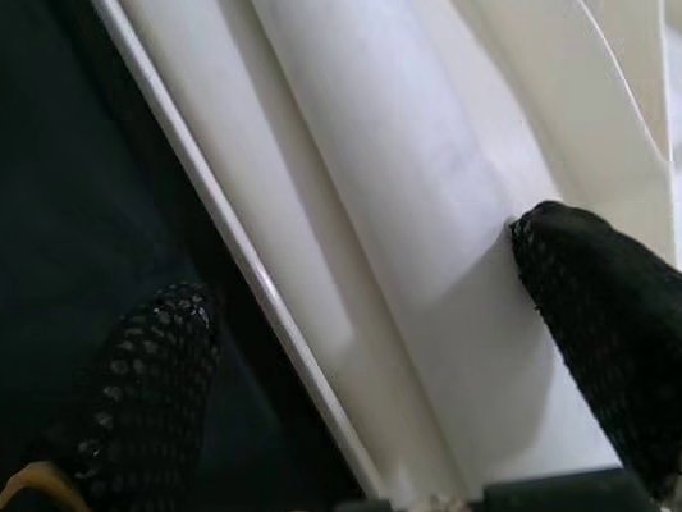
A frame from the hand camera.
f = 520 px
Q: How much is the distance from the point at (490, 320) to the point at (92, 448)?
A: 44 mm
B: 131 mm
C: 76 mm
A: C: 76 mm
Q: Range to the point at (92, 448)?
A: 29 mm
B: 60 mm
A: B: 60 mm
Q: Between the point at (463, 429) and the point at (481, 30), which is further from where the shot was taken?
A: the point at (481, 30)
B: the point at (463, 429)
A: A: the point at (481, 30)
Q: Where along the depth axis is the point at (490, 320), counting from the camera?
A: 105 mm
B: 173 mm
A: A: 105 mm
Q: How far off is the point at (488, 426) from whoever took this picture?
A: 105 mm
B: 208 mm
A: A: 105 mm
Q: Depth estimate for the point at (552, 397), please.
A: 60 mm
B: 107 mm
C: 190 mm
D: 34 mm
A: B: 107 mm
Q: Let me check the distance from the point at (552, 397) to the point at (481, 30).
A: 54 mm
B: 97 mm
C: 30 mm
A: B: 97 mm
